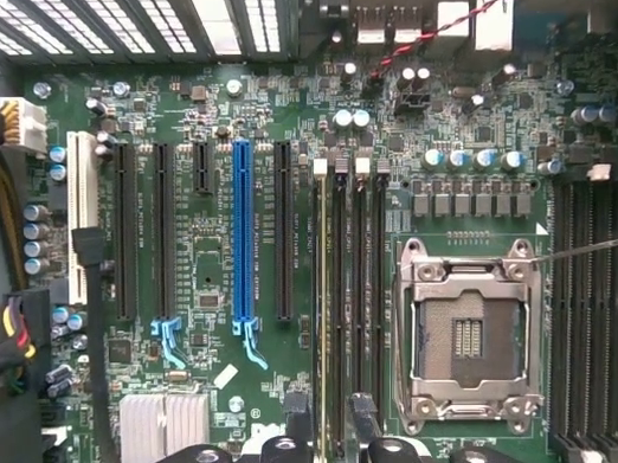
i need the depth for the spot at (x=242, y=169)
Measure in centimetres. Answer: 23.1
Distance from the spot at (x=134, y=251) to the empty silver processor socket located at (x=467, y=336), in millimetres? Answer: 177
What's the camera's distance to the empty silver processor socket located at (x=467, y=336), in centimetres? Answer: 24.1
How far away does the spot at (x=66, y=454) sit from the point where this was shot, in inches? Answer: 9.4
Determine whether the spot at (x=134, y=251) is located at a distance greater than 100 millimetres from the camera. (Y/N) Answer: Y.
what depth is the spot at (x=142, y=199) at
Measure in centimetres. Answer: 24.1
